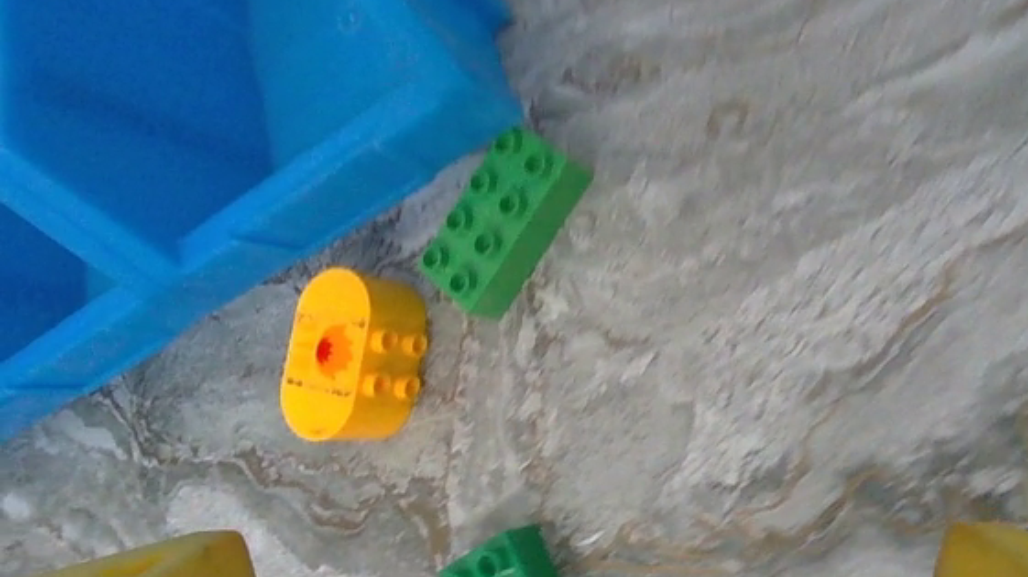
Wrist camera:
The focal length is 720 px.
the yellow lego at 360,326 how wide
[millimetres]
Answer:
48 mm
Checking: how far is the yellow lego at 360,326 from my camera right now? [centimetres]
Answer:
25 cm
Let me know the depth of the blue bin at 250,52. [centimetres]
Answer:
35 cm
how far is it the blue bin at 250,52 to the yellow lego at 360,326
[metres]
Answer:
0.19 m
